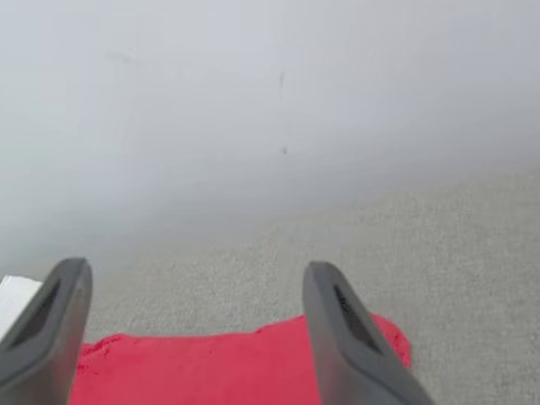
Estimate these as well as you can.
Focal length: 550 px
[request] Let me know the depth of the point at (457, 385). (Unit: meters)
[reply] 0.273 metres
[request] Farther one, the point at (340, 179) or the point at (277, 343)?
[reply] The point at (340, 179)
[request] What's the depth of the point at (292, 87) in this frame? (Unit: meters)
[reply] 0.610 metres
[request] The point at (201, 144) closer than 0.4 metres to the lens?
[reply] No
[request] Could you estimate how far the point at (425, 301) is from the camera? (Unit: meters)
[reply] 0.317 metres
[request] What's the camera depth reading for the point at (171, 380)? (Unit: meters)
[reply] 0.310 metres
